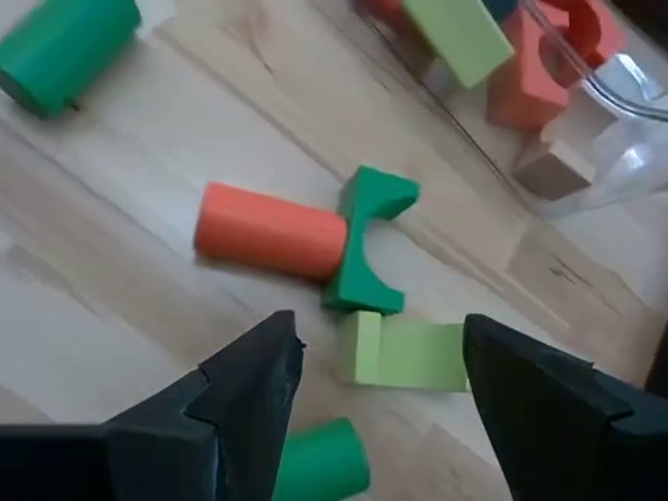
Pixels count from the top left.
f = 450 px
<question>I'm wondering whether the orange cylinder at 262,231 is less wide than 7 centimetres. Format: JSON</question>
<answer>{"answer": true}</answer>
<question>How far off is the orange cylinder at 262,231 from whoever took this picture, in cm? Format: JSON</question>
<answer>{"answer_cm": 18.1}</answer>
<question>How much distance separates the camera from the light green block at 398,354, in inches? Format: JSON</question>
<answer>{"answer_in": 7.4}</answer>
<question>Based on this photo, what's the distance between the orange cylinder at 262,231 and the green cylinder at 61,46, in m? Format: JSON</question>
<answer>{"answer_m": 0.107}</answer>
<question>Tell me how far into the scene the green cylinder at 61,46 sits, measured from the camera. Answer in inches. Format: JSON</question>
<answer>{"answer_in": 6.9}</answer>
